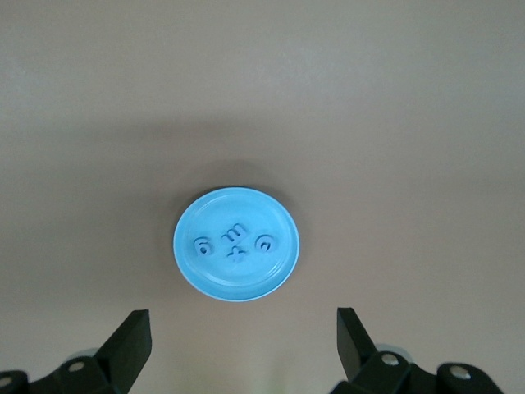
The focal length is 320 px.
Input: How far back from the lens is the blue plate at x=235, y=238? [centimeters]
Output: 51.0 centimeters
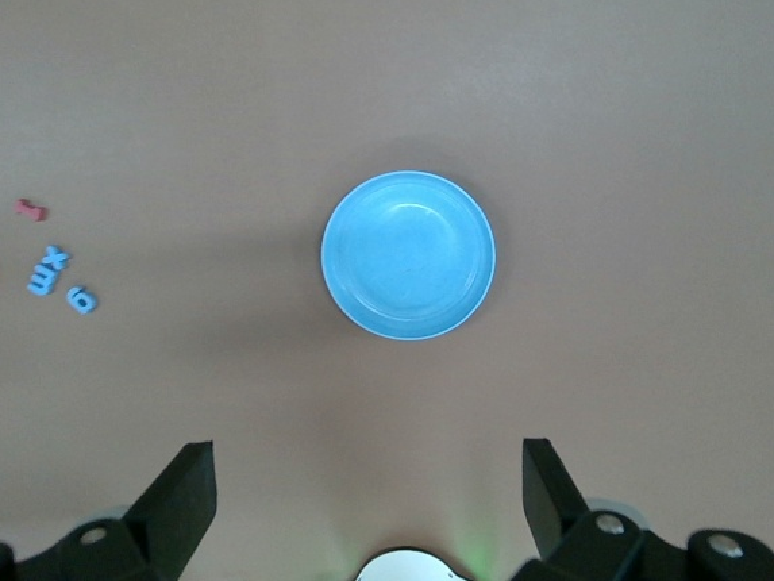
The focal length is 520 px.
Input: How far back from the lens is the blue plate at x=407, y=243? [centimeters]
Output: 61.2 centimeters
